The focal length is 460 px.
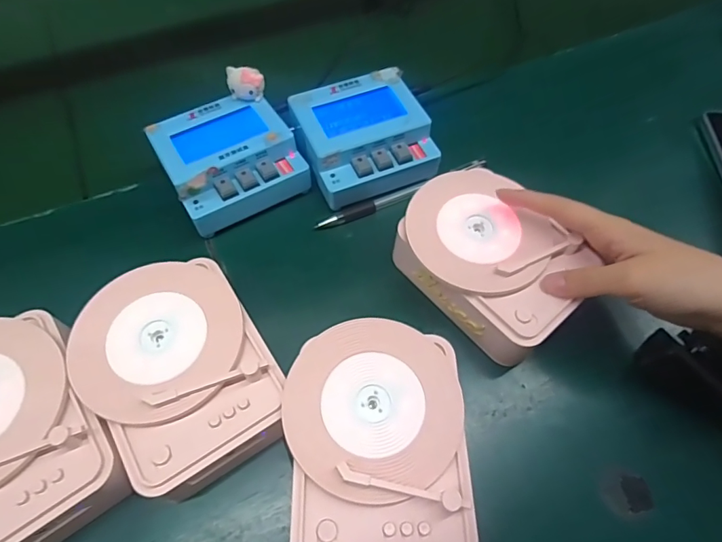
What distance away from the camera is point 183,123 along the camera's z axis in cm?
37.8

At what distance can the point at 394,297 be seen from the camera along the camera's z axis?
35.3 cm

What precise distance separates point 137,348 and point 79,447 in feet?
0.19

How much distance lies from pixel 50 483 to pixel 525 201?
1.069 feet

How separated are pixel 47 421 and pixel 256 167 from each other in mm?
218

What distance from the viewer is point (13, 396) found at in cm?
25.9

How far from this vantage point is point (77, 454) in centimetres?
24.9

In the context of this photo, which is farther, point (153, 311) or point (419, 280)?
point (419, 280)

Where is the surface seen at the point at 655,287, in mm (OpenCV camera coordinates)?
(168, 9, 262)

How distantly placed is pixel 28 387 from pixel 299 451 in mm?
161

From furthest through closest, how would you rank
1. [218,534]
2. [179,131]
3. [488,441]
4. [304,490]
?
1. [179,131]
2. [488,441]
3. [218,534]
4. [304,490]

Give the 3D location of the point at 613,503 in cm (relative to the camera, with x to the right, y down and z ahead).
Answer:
(15.6, 14.3, 28.3)

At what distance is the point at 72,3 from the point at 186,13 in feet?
0.46

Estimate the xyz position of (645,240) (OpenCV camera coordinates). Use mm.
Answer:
(173, -19, 279)

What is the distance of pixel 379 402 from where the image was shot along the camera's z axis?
264 mm

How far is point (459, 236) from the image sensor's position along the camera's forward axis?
0.32 m

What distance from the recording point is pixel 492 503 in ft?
0.93

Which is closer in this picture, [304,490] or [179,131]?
[304,490]

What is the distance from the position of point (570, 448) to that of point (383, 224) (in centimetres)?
21.0

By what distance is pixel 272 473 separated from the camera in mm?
288

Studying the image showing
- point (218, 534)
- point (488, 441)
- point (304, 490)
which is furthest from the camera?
point (488, 441)

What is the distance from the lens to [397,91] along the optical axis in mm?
395

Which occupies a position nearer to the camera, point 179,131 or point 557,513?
point 557,513
